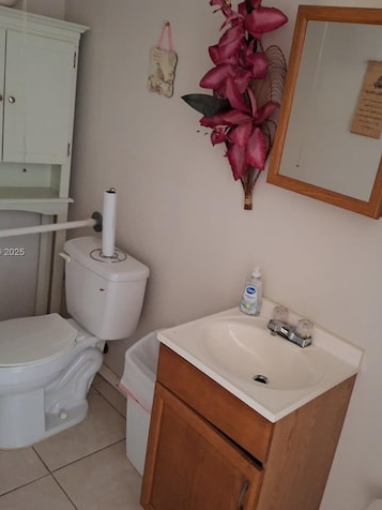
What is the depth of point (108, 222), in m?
1.974
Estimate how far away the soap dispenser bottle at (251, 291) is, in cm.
159.4
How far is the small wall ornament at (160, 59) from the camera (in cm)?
186.4
